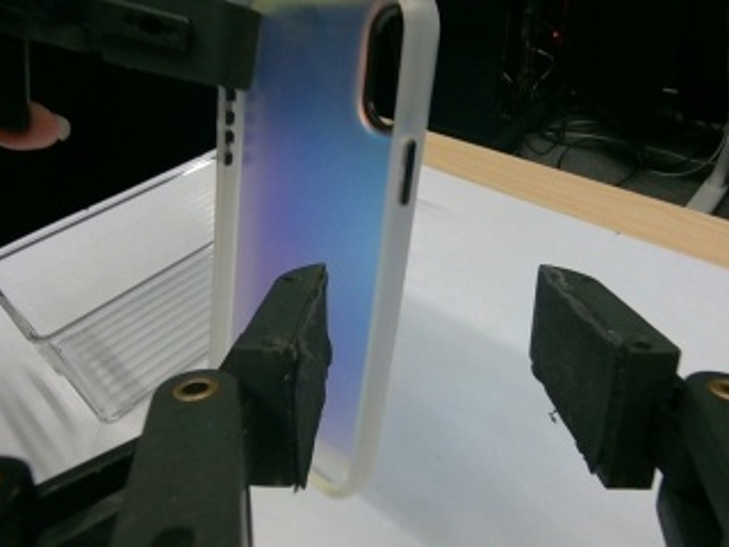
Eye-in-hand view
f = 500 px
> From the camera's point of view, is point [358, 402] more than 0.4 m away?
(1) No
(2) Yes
1
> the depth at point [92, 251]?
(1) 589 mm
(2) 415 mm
2
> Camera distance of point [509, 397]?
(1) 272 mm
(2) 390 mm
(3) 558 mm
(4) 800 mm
1
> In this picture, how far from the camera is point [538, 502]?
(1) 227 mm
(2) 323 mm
1
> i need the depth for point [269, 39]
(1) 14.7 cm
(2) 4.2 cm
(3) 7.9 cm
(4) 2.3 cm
1
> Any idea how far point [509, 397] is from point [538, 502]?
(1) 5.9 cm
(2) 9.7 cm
1
